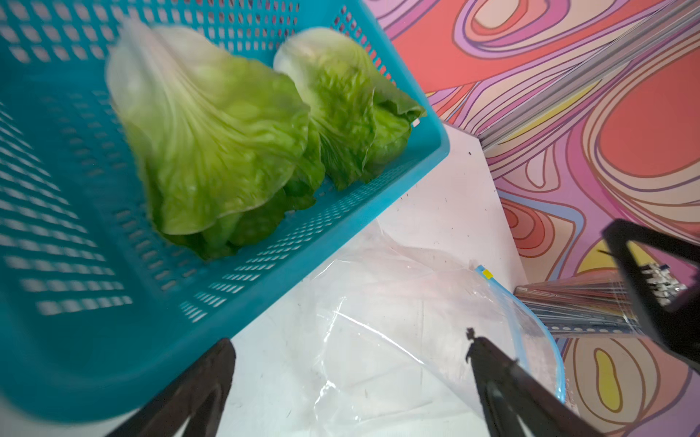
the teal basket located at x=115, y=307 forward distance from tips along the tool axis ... 4 cm
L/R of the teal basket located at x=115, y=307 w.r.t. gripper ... Left
